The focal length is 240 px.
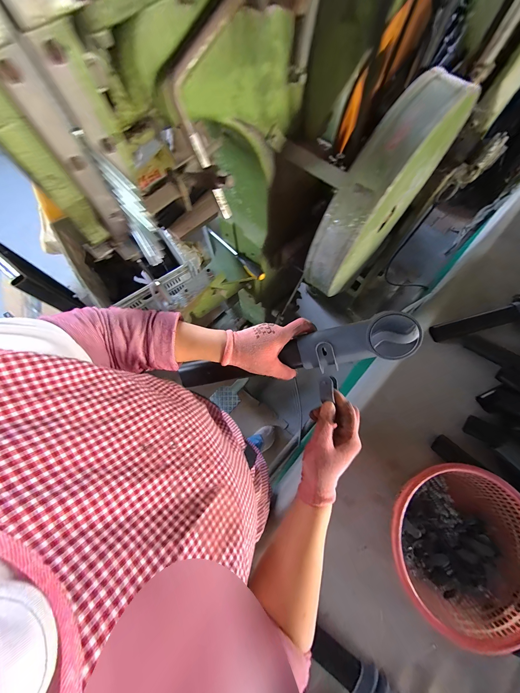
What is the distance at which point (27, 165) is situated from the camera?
0.16 meters

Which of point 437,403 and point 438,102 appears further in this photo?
point 437,403

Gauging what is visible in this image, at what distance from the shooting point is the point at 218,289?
0.66m

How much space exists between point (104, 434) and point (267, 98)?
0.48m

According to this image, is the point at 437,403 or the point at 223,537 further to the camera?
the point at 437,403

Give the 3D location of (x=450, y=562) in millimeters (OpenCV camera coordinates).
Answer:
(411, 467, 507)

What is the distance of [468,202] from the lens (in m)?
1.65

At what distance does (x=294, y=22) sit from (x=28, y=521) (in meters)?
0.56

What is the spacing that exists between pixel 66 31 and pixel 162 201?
0.17 meters

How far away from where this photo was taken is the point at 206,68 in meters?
0.25

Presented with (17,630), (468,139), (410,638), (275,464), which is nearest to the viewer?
(17,630)

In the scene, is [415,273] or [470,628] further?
[415,273]

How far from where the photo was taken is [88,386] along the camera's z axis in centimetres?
21.2

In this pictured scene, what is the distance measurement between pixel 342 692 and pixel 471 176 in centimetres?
119.9

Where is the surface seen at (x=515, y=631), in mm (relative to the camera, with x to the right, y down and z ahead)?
(478, 531, 439)

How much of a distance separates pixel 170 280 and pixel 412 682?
1437mm

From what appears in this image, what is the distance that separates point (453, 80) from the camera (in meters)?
0.35

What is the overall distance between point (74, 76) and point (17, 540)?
0.27 metres

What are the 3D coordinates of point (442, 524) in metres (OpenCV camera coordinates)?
(0.423, 0.411, 0.544)

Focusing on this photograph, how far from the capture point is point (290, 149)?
440mm

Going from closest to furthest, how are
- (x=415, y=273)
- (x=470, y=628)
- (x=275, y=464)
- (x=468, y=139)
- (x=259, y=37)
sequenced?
1. (x=259, y=37)
2. (x=470, y=628)
3. (x=468, y=139)
4. (x=275, y=464)
5. (x=415, y=273)

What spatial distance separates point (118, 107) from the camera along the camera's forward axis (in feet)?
0.76

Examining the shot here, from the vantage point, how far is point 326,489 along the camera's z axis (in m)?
0.32
